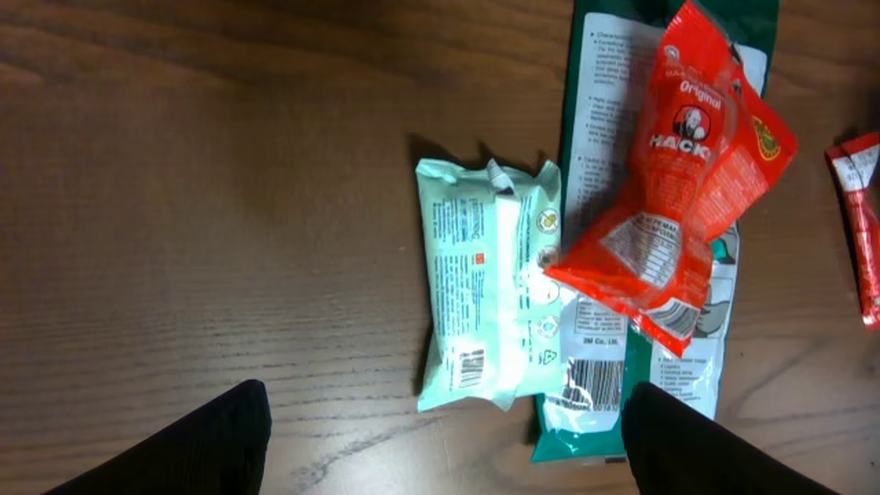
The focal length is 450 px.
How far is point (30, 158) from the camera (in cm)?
18.8
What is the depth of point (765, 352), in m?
0.324
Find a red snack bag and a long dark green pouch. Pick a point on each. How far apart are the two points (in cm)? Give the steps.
Red snack bag: at (712, 150), depth ≈ 21.2 cm
Long dark green pouch: at (612, 359), depth ≈ 26.4 cm
Difference across the image ≈ 11.6 cm
Depth difference = 26.4 − 21.2 = 5.2 cm
Distance = √(difference across the image² + depth difference²) = √(11.6² + 5.2²) = 12.7 cm
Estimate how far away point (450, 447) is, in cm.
25.9
